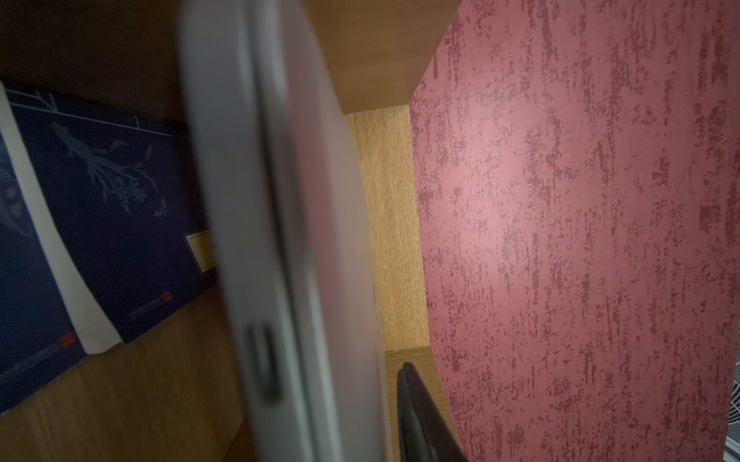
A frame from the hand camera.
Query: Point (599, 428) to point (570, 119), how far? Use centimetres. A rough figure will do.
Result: ~53 cm
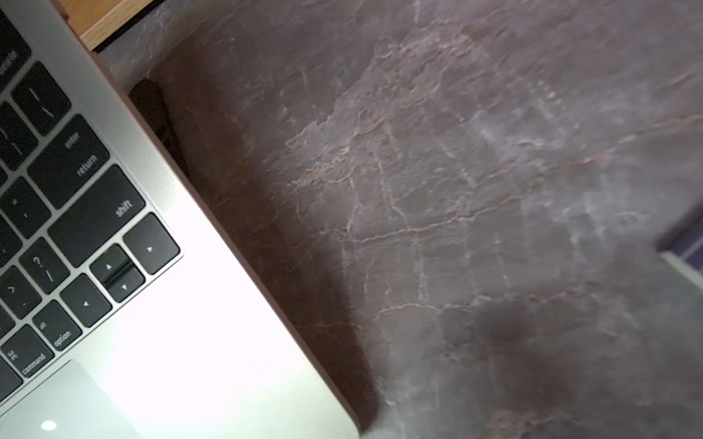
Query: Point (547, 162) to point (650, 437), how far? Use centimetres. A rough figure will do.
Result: ~9 cm
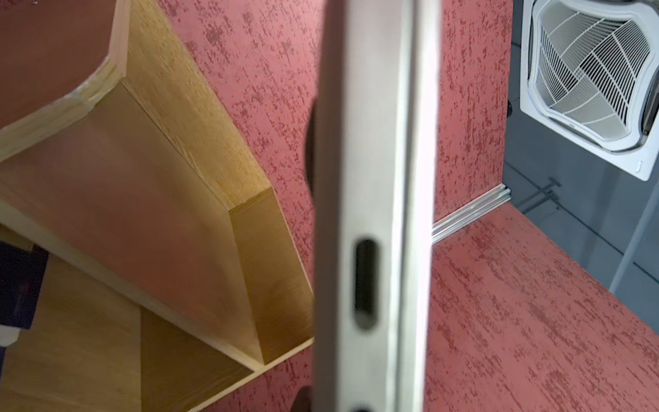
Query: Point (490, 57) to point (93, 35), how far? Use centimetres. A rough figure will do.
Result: ~69 cm
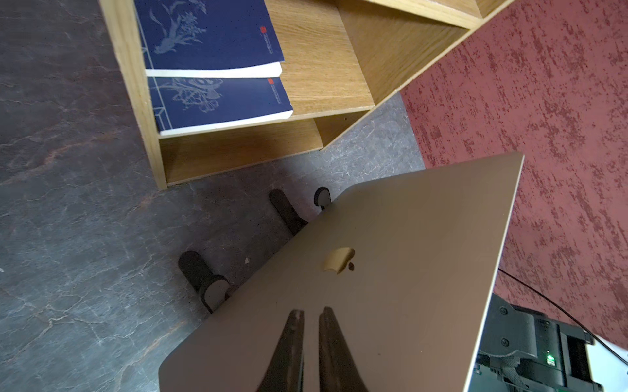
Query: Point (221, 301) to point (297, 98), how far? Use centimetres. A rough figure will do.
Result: ~24 cm
